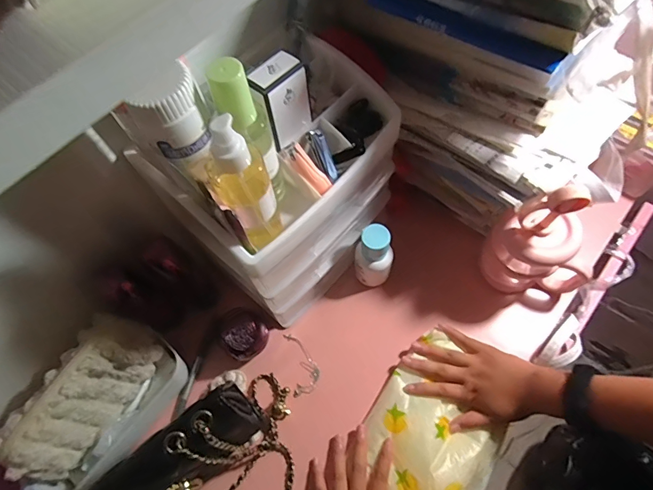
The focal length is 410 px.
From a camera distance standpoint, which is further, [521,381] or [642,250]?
[642,250]

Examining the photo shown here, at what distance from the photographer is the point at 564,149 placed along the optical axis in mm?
546

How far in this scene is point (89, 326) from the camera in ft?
1.52

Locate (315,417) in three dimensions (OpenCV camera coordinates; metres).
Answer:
(-0.014, 0.222, 0.524)

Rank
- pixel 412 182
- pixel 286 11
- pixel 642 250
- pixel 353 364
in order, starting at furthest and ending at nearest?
pixel 642 250 > pixel 412 182 > pixel 353 364 > pixel 286 11

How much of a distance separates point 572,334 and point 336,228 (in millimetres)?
353

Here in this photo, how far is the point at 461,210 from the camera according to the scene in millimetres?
595

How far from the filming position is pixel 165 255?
0.46 metres

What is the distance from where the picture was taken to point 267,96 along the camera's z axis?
1.137ft

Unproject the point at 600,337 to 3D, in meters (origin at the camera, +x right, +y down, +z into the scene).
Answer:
(0.730, 0.246, 1.081)

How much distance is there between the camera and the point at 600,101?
1.597 ft

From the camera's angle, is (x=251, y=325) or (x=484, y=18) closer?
(x=484, y=18)

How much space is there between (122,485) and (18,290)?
20.9 centimetres

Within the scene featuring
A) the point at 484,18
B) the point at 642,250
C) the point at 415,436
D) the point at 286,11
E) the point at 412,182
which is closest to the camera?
the point at 484,18

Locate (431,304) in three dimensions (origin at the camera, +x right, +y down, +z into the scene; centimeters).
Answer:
(14.7, 8.4, 57.1)

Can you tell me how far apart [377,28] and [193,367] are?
0.48m

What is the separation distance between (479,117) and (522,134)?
0.05m

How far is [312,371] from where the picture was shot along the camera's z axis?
0.55 meters

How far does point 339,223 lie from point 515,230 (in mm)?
210

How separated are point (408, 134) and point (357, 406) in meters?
0.35

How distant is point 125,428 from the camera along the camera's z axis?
0.48m

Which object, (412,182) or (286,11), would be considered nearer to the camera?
(286,11)

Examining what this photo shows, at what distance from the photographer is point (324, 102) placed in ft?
1.49
